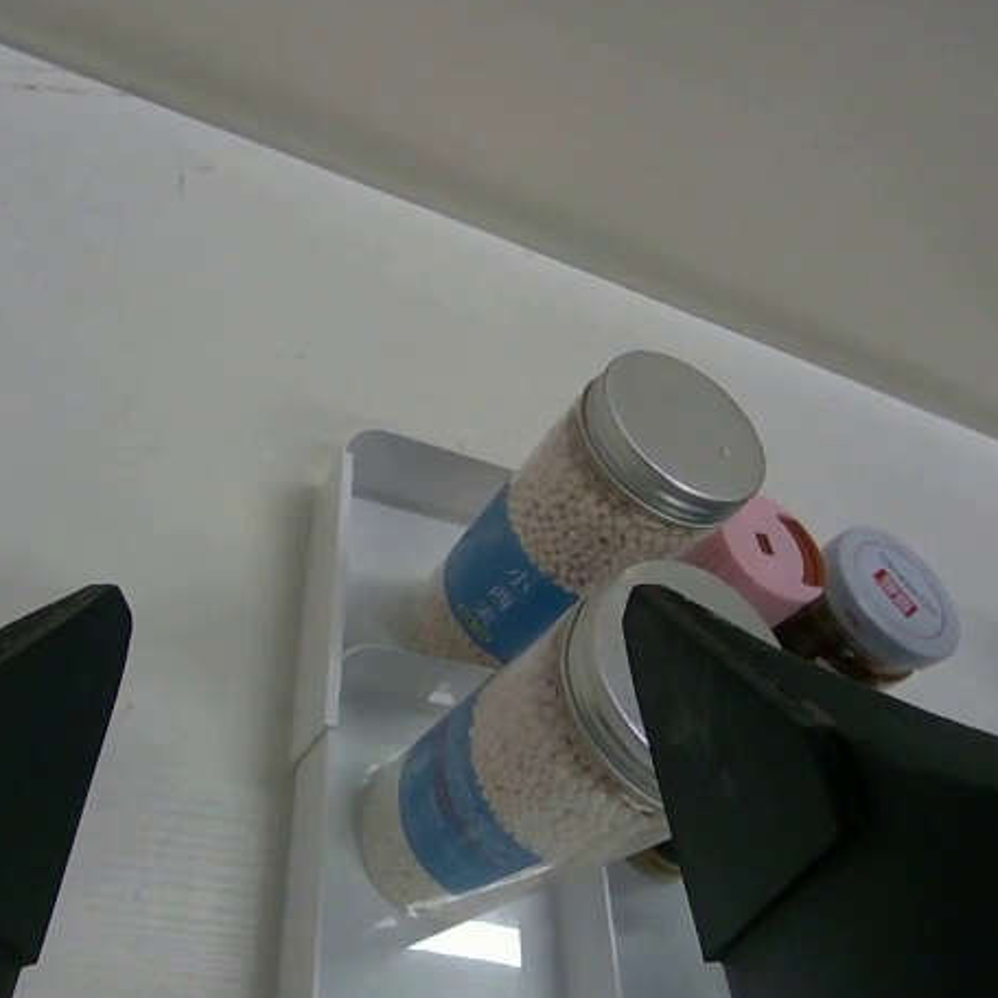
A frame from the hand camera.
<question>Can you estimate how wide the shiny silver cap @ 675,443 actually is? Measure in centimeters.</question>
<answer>About 5.6 cm, judging by the image.</answer>
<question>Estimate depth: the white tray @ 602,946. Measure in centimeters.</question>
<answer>That's 28.3 cm.</answer>
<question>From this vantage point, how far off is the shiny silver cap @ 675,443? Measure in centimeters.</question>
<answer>The depth is 24.4 cm.</answer>
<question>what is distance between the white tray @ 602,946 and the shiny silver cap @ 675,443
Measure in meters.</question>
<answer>Just about 0.170 m.</answer>
